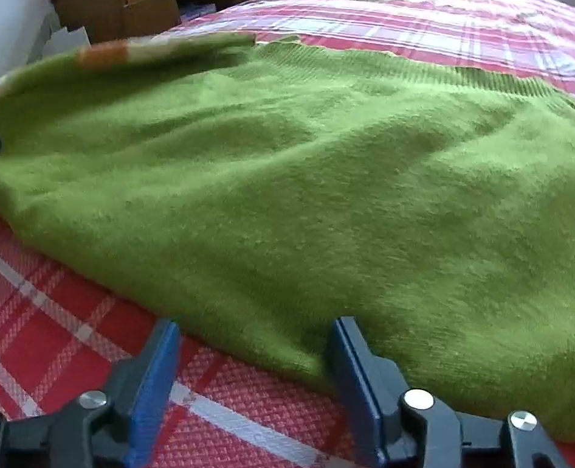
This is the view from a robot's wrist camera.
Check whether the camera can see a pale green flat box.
nope

Locate the red-and-white plaid cover and estimate the distance from the camera (centimeters).
491,13, 48.2 cm

How far from the camera would you say the surface at 231,420 is?
10.4 cm

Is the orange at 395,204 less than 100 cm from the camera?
This image doesn't seem to have an orange in it.

What is the direct line distance between the surface at 44,358 and the surface at 112,147?
12.0 cm

